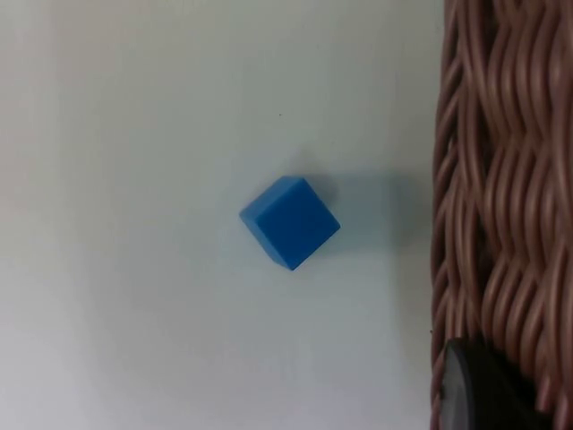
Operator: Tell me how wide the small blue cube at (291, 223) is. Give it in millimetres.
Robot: 35 millimetres.
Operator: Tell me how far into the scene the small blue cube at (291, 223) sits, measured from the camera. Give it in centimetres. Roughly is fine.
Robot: 24 centimetres.
